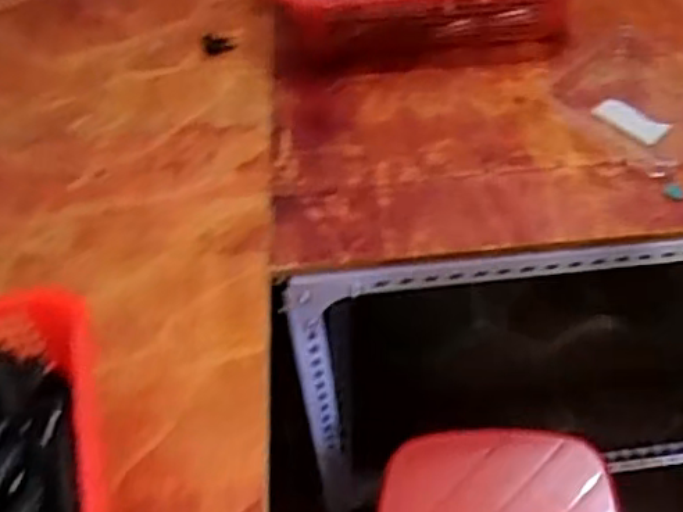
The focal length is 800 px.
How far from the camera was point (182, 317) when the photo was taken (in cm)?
75.7

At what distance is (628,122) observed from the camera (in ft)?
2.812

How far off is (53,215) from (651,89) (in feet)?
2.192

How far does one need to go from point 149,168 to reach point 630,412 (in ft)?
3.165

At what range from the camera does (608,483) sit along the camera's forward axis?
2.834ft

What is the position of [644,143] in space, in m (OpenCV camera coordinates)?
(0.334, -0.123, 0.837)

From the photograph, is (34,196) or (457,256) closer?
(457,256)

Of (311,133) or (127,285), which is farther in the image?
(311,133)

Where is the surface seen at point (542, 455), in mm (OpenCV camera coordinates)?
(225, 222, 888)

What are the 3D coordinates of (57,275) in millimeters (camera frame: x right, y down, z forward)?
(-268, 16, 821)

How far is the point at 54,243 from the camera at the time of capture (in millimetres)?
844

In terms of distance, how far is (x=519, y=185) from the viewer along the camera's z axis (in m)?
0.818

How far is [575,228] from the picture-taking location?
77.2 centimetres

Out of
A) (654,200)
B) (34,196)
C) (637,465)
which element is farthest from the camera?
(637,465)

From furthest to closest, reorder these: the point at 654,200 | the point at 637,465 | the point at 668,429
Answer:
1. the point at 668,429
2. the point at 637,465
3. the point at 654,200

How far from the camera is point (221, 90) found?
0.956m

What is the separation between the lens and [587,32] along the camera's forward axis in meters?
0.934

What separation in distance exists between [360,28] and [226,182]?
24.5 centimetres

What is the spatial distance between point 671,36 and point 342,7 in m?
0.415

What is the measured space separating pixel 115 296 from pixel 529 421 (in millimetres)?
867

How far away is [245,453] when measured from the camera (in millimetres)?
678

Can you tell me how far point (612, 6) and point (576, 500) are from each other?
23.66 inches
